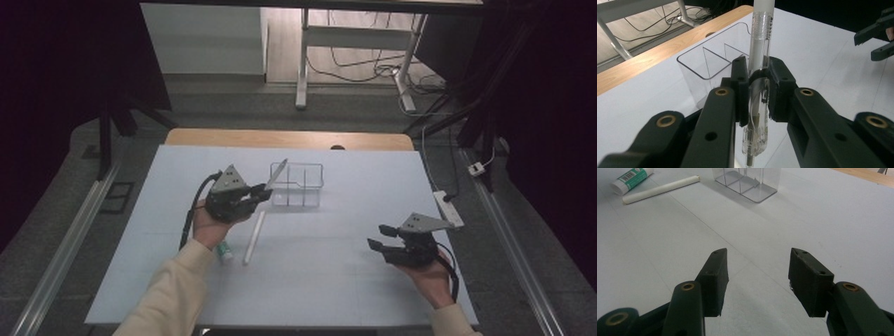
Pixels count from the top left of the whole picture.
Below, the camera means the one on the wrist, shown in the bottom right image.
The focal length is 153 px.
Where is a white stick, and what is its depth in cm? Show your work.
Location: (661, 190)
Edges: (623, 201), (699, 178)
Span in pixels = sqrt((699 - 623)^2 + (201 - 178)^2) = 79 px
True span: about 14.2 cm
Depth = focal length * true span / span in pixels = 153 * 14.2 / 79 = 27.5 cm
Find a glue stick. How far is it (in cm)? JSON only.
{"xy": [631, 179], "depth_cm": 29.7}
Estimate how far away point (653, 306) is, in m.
0.160
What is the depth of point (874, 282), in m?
0.169
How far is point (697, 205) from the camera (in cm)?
26.7
